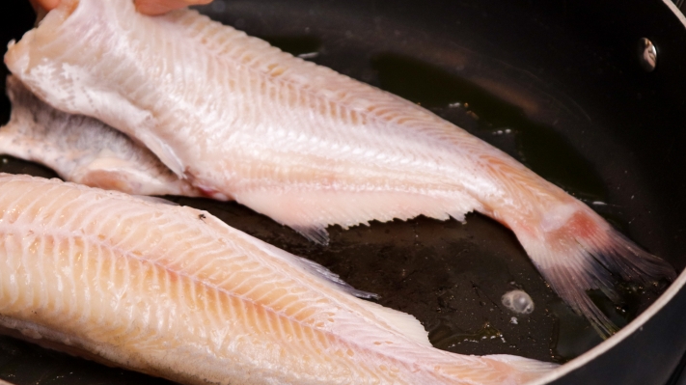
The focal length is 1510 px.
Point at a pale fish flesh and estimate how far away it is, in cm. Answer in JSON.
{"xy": [178, 304], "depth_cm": 51.5}
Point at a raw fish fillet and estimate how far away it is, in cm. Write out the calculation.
Position in the image: (302, 133)
Edge pixels: (29, 32), (668, 277)
Size in the image = √((668 − 29)² + (277 − 32)²) = 684 px
True size ≈ 26.5 cm
Depth = focal length × true size ÷ size in the image = 1510 × 26.5 ÷ 684 = 58.5 cm
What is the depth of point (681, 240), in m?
0.551
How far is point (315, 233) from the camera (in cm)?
57.1
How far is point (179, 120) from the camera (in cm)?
59.0
